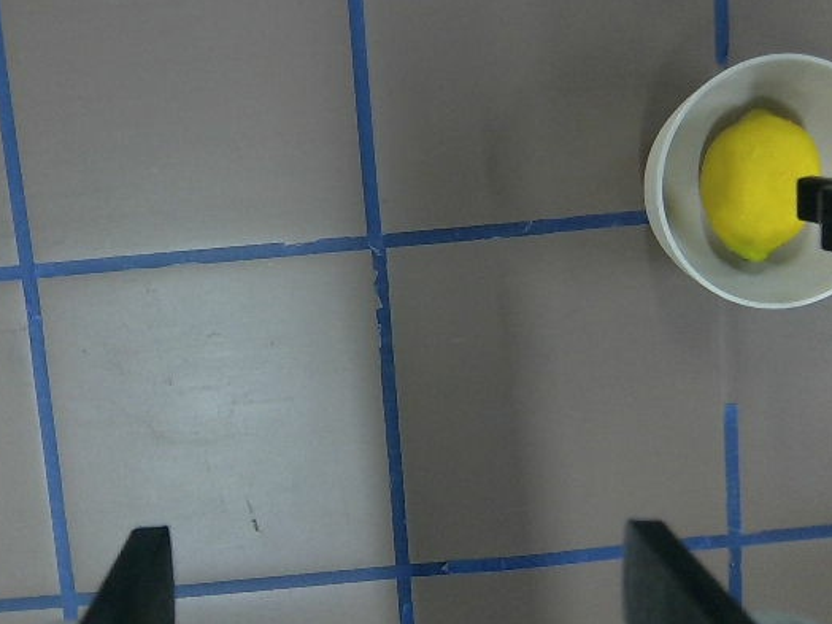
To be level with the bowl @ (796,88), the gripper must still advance 0.314 m.
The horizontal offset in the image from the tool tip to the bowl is 0.270 m right.
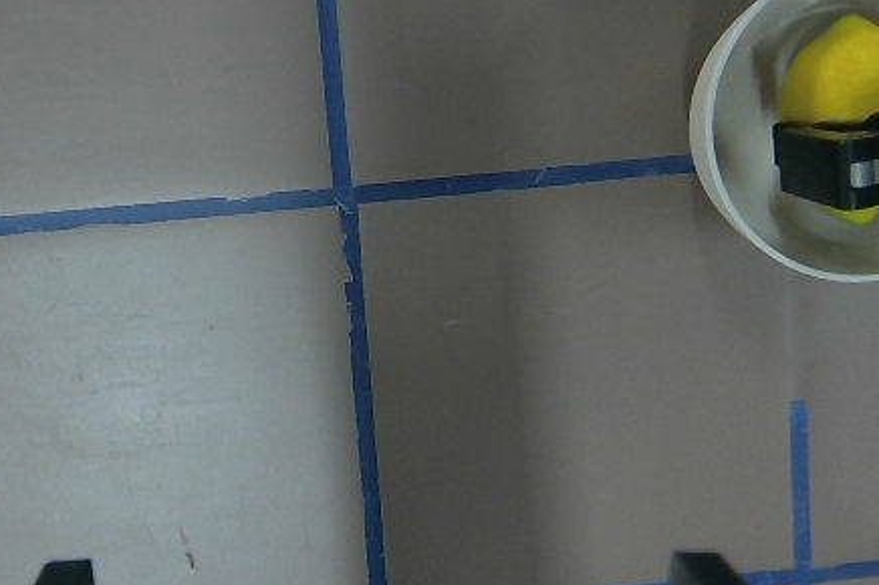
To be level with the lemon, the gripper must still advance 0.293 m.
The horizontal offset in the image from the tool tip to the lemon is 0.246 m right.
